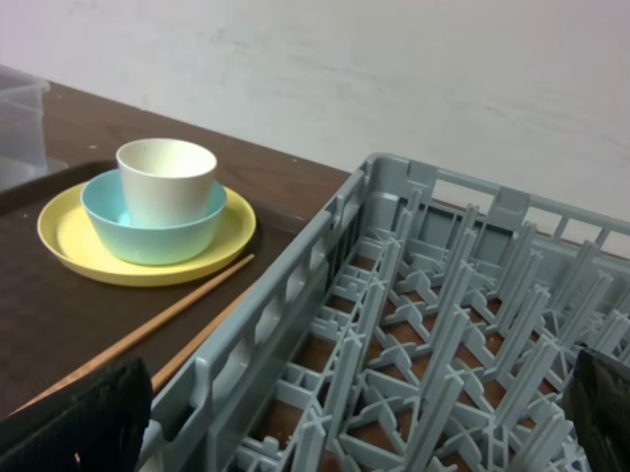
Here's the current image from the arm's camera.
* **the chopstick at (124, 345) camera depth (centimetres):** 28.7
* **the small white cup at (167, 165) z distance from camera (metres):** 0.369
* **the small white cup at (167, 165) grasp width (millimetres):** 70
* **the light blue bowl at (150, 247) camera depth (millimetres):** 345
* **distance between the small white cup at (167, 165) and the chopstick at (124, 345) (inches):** 6.2
